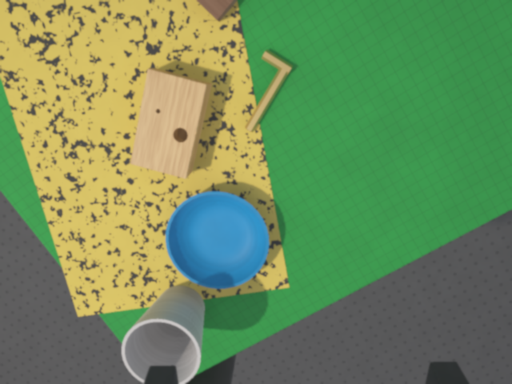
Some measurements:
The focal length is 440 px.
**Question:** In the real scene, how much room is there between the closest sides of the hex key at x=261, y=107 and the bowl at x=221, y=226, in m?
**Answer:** 0.064

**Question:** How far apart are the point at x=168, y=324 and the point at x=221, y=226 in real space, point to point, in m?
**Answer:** 0.132

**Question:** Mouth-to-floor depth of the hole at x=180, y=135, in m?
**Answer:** 0.018

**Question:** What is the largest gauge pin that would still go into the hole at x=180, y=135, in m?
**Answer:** 0.014

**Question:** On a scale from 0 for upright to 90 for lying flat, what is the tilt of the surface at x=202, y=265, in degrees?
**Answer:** 54

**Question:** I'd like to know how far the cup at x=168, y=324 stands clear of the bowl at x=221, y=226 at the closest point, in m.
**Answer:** 0.017

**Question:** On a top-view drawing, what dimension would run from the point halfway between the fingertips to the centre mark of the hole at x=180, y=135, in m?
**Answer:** 0.104

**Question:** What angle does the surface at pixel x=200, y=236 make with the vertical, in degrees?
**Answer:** 90

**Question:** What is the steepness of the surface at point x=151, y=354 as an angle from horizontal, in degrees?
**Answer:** 82

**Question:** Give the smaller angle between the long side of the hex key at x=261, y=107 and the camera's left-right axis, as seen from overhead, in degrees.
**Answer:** 59

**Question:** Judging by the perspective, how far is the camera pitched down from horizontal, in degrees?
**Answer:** 74

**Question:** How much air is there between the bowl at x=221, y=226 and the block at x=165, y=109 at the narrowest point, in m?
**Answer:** 0.019

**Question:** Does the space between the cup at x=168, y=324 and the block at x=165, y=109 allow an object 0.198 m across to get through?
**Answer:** No.

